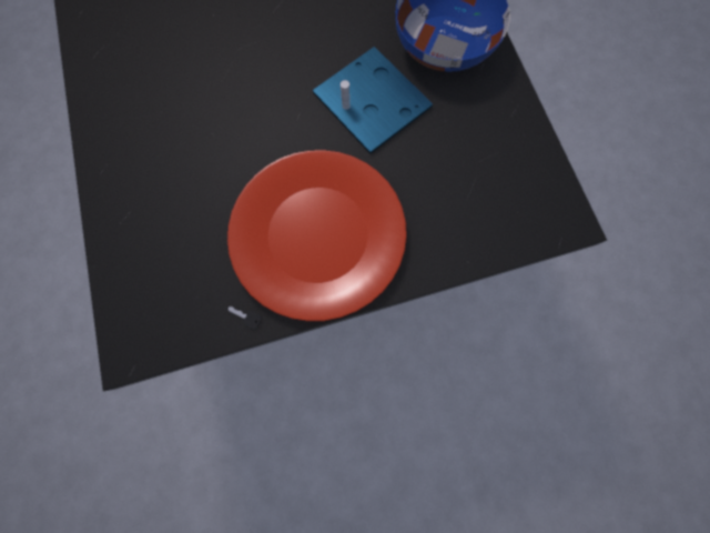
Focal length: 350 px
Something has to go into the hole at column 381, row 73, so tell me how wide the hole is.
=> 2.6 cm.
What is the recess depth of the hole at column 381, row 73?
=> 0.5 cm.
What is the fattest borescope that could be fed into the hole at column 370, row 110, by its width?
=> 2.6 cm.
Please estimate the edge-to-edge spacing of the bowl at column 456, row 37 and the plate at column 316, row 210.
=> 18.8 cm.
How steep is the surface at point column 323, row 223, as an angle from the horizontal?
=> 0°.
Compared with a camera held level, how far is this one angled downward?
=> 77°.
